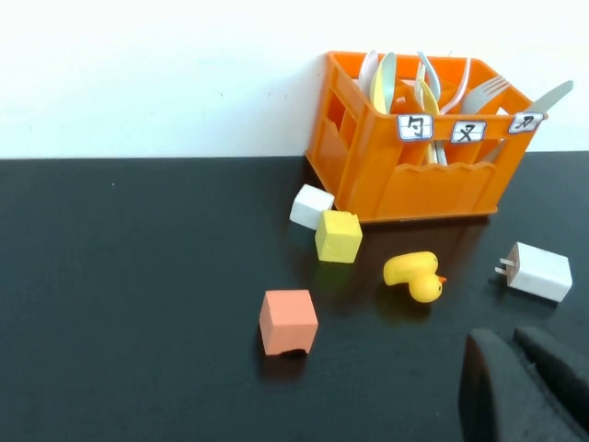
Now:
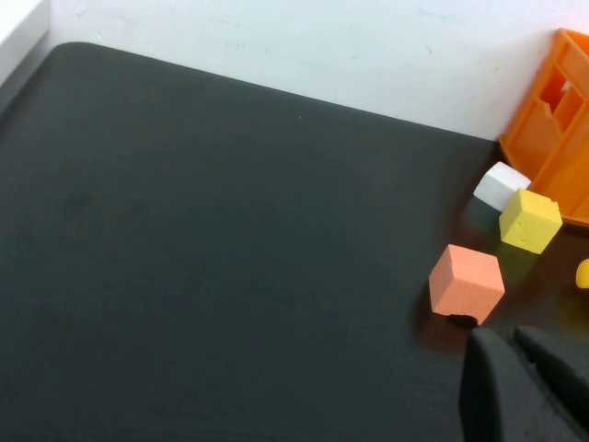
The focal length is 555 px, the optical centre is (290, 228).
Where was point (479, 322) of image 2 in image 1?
[307, 351]
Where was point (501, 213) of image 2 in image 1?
[315, 231]
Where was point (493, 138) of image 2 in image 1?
[301, 153]
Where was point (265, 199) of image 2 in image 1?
[90, 288]
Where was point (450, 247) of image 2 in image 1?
[267, 293]
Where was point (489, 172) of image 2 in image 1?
[297, 198]
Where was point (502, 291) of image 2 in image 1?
[316, 323]
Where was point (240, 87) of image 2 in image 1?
[44, 165]
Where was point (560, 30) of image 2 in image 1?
[329, 54]
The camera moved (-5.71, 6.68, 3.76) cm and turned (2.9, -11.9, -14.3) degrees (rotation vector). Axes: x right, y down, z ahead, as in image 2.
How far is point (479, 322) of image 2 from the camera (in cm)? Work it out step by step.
Match in image 1: (307, 351)
Lens distortion: small
Corrected for the turn = (307, 351) rotated by (-2.9, 11.9, 14.3) degrees = (388, 399)
Shift in x = 388 - 479 = -91 px
Pixels from centre = 388 - 290 = 98 px
Depth = (focal length * move right - pixels from centre * move ahead) / shift = (555 * (-5.71) - 98 * 3.76) / (-91) = (-3169.05 - 368.48) / (-91) = -3537.53 / (-91) = 38.9 cm
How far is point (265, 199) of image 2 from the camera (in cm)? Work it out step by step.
Match in image 1: (90, 288)
Lens distortion: small
Corrected for the turn = (90, 288) rotated by (-2.9, 11.9, 14.3) degrees = (200, 277)
Shift in y = 277 - 199 = 78 px
Pixels from centre = 277 - 228 = 49 px
Depth = (focal length * move down - pixels from centre * move ahead) / shift = (555 * 6.68 - 49 * 3.76) / 78 = (3707.4 - 184.24) / 78 = 3523.16 / 78 = 45.2 cm
